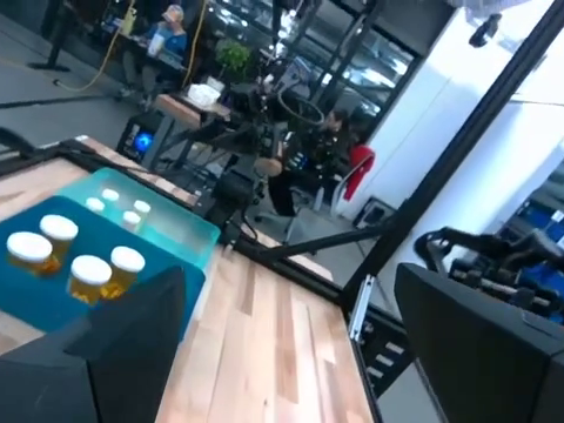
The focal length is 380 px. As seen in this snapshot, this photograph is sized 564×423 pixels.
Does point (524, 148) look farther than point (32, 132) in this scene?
Yes

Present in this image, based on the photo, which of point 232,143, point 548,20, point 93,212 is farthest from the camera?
point 548,20

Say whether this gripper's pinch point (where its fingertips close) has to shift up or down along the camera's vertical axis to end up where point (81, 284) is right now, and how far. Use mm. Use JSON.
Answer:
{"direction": "down", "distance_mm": 67}

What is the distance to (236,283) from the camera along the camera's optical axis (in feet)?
2.49

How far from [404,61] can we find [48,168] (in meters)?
5.33

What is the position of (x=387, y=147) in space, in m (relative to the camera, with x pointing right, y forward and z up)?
(1.496, 5.604, 0.920)

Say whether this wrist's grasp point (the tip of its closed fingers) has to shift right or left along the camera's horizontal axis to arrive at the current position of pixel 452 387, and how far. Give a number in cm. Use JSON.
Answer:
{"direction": "right", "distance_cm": 3.5}

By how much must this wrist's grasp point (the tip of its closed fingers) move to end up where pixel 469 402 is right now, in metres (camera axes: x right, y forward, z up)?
(0.035, -0.032, -0.018)

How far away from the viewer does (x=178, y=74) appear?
15.079ft

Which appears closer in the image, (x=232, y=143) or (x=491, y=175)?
(x=232, y=143)

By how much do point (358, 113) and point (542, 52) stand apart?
487.2 cm

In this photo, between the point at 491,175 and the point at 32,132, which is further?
the point at 491,175

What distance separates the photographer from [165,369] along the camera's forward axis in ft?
0.29

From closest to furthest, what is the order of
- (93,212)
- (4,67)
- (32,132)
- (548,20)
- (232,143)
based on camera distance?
(93,212) < (232,143) < (548,20) < (32,132) < (4,67)

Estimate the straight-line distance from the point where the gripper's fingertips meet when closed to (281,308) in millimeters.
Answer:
682

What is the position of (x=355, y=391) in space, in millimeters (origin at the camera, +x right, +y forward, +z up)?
(126, 664, -313)

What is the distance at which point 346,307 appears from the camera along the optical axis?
3.068 feet

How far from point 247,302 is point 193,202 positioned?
372mm

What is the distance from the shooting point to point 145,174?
0.97 m

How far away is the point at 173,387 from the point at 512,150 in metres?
4.91

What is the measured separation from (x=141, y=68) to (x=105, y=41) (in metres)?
0.61

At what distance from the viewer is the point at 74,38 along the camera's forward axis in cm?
473.9

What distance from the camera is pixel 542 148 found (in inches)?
171.32

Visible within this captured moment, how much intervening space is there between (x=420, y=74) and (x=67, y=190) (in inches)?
216.51

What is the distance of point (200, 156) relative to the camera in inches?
142.77

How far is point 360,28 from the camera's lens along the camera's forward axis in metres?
4.25

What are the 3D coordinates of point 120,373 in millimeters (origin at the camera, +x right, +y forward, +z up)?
(-29, 66, -29)
